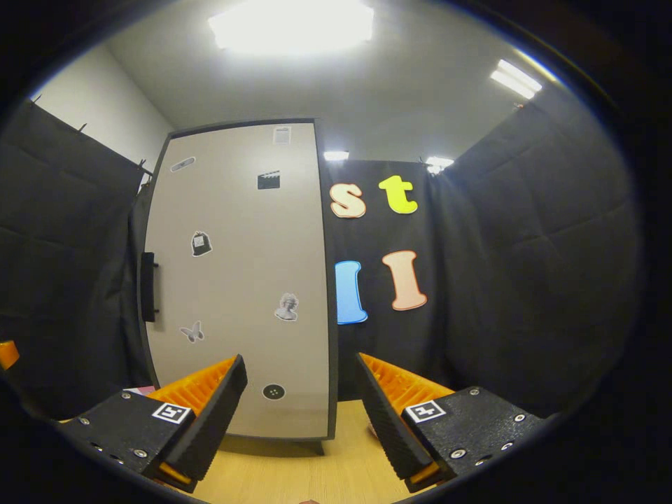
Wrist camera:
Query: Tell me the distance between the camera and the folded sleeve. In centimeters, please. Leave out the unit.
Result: Folded sleeve not found
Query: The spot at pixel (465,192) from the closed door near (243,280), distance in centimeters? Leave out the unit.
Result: 102.6
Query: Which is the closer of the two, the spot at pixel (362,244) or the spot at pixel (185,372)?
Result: spot at pixel (185,372)
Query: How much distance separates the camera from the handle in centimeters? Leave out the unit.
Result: 28.8
